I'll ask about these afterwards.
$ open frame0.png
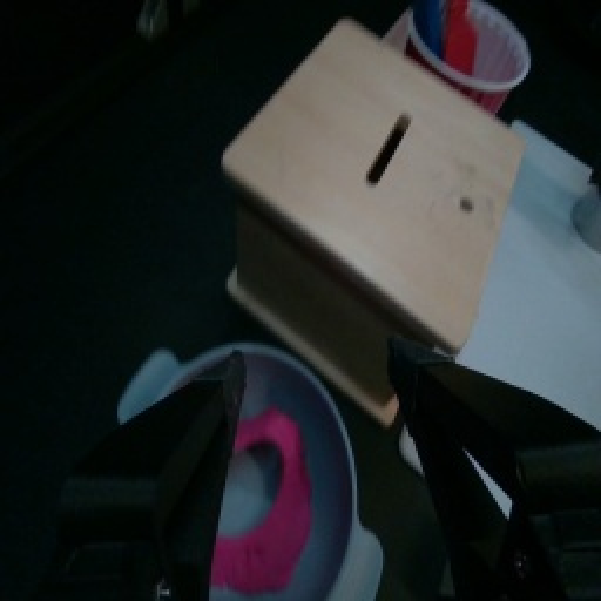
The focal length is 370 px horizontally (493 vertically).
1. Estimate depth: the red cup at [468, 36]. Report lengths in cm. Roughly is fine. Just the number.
36
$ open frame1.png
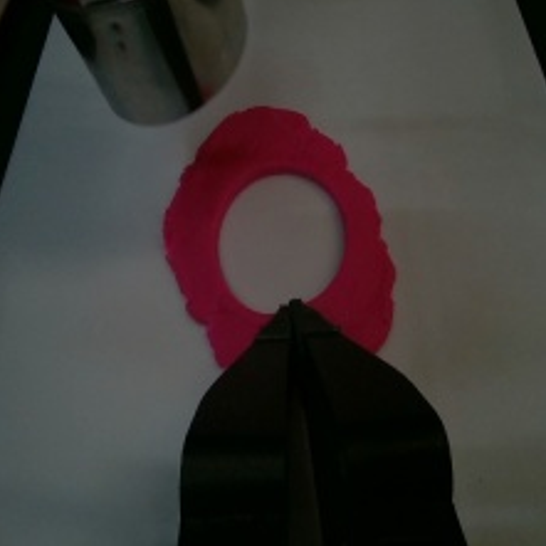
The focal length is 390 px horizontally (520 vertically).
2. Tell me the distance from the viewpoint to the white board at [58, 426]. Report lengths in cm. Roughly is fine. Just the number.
14
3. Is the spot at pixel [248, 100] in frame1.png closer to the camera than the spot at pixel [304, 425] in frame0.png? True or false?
True
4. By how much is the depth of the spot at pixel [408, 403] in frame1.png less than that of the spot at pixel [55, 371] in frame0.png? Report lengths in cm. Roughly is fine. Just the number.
19
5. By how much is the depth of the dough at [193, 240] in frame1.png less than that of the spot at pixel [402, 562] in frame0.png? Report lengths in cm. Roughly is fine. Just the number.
8
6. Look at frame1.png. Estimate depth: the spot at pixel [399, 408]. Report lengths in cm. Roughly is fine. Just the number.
8
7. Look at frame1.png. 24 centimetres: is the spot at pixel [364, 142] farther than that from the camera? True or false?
False
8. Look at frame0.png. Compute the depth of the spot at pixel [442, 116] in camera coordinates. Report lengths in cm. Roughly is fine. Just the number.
27
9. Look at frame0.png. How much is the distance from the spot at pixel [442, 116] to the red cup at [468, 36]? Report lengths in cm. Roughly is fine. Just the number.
14
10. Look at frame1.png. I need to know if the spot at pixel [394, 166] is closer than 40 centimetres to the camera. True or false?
True
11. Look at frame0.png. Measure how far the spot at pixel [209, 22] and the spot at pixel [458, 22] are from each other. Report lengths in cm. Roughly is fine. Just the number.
28
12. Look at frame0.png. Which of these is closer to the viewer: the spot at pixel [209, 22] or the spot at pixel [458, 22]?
spot at pixel [458, 22]
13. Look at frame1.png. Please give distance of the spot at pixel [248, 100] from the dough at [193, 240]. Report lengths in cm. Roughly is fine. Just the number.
6
